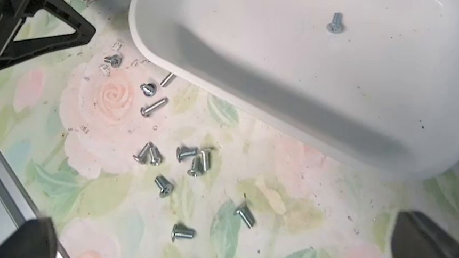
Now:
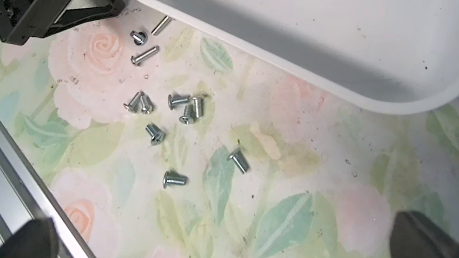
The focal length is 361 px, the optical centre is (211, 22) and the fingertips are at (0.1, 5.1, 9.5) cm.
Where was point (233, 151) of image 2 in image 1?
[240, 205]
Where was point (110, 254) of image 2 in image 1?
out of view
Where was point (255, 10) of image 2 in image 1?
[260, 65]
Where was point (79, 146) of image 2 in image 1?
[88, 196]
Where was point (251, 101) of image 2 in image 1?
[257, 154]
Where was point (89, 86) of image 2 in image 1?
[99, 136]
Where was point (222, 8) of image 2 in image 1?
[227, 63]
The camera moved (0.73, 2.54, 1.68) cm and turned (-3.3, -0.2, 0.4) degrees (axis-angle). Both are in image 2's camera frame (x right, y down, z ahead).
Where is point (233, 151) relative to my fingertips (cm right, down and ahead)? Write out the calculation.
Same point in image 1: (240, 205)
Lens distortion: small, but non-square pixels can throw off triangulation
Depth ≈ 26.4 cm
Right of the camera ≈ 1.6 cm
Down from the camera ≈ 8.8 cm
Offset = (right, down, depth) − fingertips = (1.6, 8.8, 26.4) − (0.1, 5.1, 9.5) = (1.5, 3.7, 16.9) cm
Between the fingers? no
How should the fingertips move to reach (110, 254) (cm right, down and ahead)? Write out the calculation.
Same point in image 1: out of view, so can't triangulate
Depth ≈ 27.1 cm
Right of the camera ≈ -7.7 cm
Down from the camera ≈ 16.3 cm
Offset = (right, down, depth) − fingertips = (-7.7, 16.3, 27.1) − (0.1, 5.1, 9.5) = (-7.8, 11.2, 17.6) cm
Between the fingers? no
